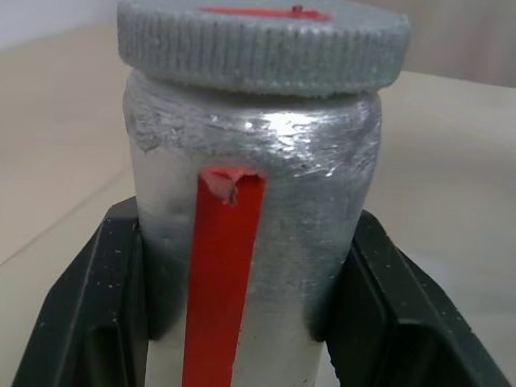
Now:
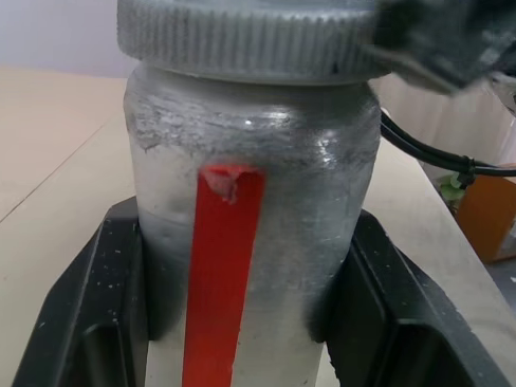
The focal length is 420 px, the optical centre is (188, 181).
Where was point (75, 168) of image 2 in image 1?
hidden
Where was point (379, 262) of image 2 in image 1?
on the gripper
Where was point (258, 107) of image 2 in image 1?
moved
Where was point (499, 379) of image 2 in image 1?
on the gripper
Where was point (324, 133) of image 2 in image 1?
moved
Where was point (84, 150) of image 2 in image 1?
hidden
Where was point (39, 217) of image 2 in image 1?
hidden
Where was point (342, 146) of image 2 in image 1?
moved
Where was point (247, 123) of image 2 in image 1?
moved
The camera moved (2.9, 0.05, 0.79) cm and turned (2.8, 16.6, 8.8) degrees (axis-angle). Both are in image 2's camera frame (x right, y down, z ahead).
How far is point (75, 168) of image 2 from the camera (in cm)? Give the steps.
Match in image 1: hidden, so can't triangulate
Estimated depth ≈ 38.6 cm
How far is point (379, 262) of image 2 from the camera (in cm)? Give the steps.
Match in image 1: it moves with the camera, so can't triangulate
Estimated depth ≈ 6.8 cm
